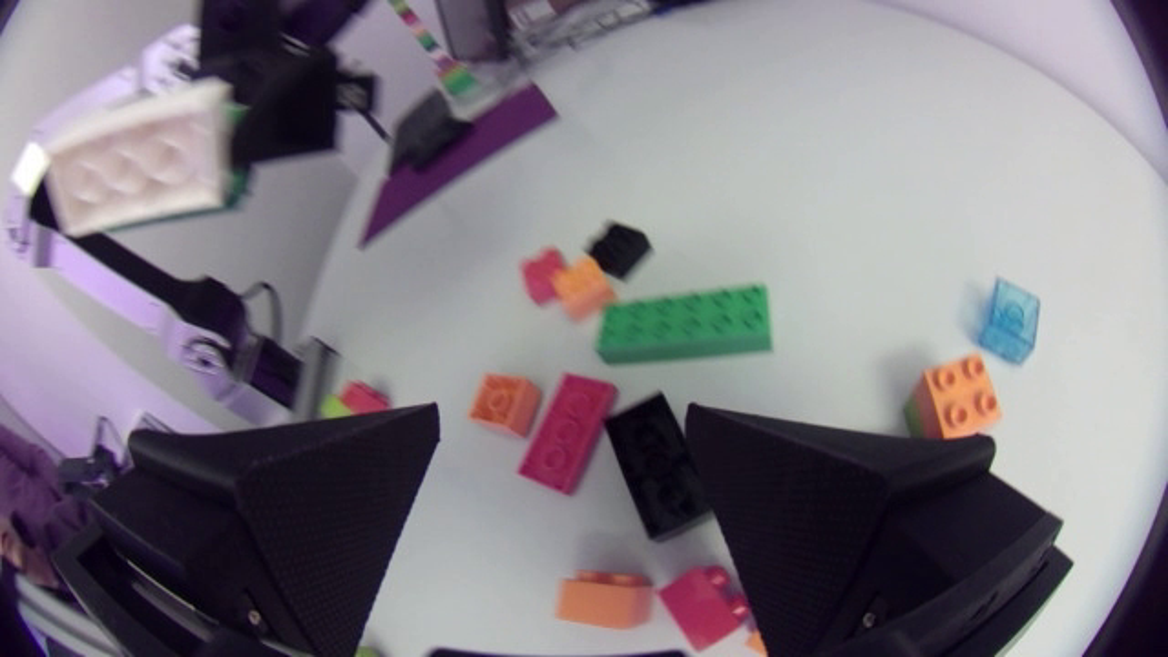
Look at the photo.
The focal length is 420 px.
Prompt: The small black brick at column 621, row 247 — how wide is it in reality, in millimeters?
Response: about 35 millimeters

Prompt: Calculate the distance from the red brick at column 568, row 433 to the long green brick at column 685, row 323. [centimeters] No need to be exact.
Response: about 8 centimeters

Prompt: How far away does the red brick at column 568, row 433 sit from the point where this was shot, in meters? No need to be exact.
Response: about 0.21 meters

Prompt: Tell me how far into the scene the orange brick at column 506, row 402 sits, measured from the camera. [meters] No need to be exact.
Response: about 0.23 meters

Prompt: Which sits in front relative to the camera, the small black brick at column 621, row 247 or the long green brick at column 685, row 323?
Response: the long green brick

